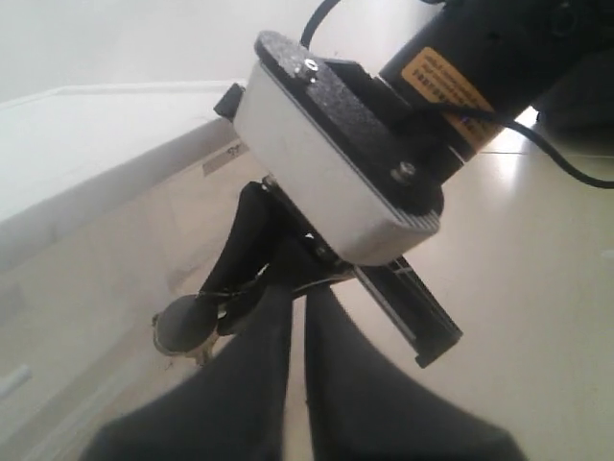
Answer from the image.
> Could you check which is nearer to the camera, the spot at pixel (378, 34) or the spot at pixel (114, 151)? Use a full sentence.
In this photo, of the spot at pixel (378, 34) and the spot at pixel (114, 151), the one closer to the camera is the spot at pixel (114, 151).
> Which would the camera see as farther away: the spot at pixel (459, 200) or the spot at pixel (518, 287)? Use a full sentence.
Between the spot at pixel (459, 200) and the spot at pixel (518, 287), the greater distance from the camera belongs to the spot at pixel (459, 200).
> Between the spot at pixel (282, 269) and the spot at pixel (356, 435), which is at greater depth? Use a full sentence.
Checking the spot at pixel (282, 269) against the spot at pixel (356, 435), the farther from the camera turns out to be the spot at pixel (282, 269).
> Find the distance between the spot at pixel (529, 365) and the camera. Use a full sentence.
The spot at pixel (529, 365) appears at a camera distance of 37.6 centimetres.
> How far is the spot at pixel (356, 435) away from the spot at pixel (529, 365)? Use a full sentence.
The actual distance between the spot at pixel (356, 435) and the spot at pixel (529, 365) is close to 37.7 centimetres.
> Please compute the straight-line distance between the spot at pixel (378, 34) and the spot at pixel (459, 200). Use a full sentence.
The real-world distance between the spot at pixel (378, 34) and the spot at pixel (459, 200) is approximately 85.9 centimetres.
